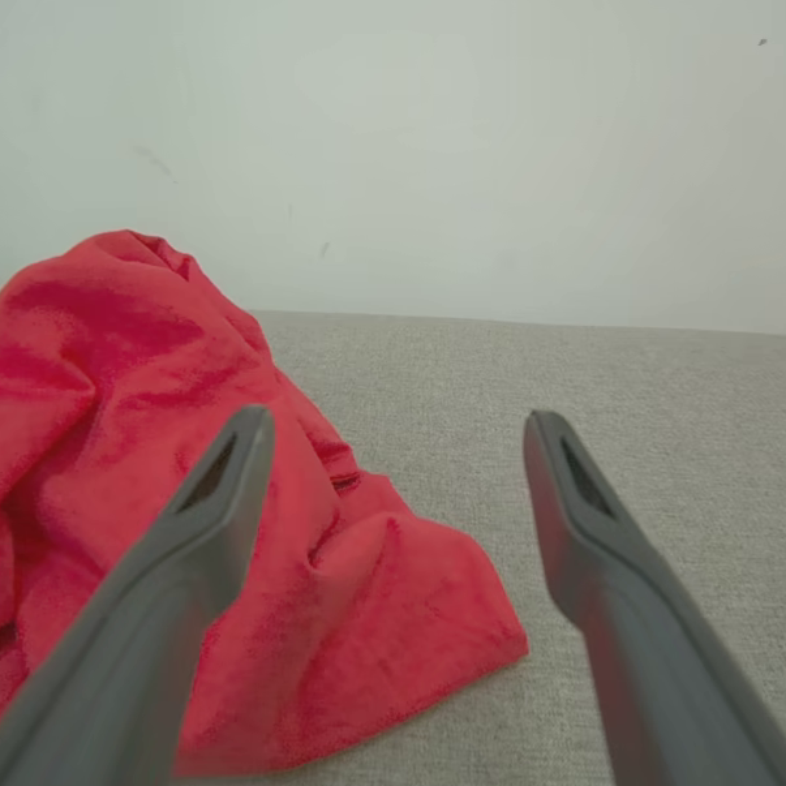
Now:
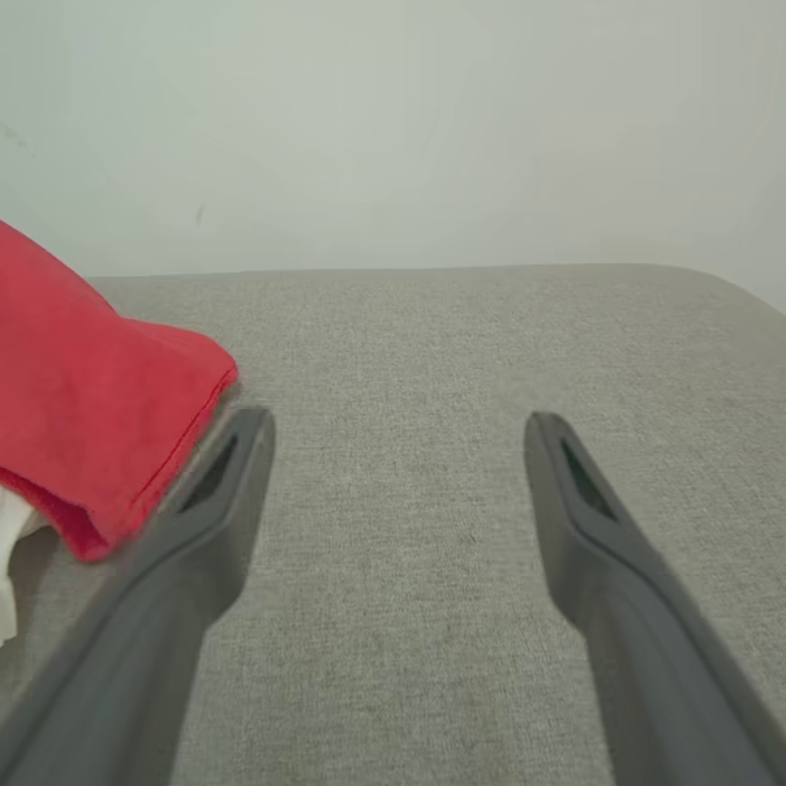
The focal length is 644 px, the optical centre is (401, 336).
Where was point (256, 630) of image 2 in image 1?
[399, 758]
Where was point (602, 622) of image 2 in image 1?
on the gripper
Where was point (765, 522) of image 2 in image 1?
out of view
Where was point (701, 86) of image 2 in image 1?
out of view
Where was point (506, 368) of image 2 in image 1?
[661, 458]
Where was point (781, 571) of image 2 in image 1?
out of view
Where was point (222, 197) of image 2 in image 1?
[347, 233]
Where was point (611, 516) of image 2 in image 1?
on the gripper
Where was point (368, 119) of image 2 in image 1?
[502, 163]
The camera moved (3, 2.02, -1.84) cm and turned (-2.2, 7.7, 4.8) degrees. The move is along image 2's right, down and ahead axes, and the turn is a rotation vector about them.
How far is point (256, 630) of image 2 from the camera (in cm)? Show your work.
Match in image 1: (399, 758)
Lens distortion: small
Without the rotation = (399, 758) rotated by (2.2, -7.7, -4.8) degrees = (347, 728)
Shift in y = 728 − 630 = 98 px
Pixels from centre = 728 − 336 = 392 px
Depth = (focal length × move down − pixels from centre × move ahead) ÷ shift = (644 × 2.02 − 392 × (-1.84)) ÷ 98 = (1300.88 − (-721.28)) ÷ 98 = 2022.16 ÷ 98 = 20.6 cm
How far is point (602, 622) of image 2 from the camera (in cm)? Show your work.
Match in image 1: it moves with the camera, so can't triangulate
Depth ≈ 7.5 cm
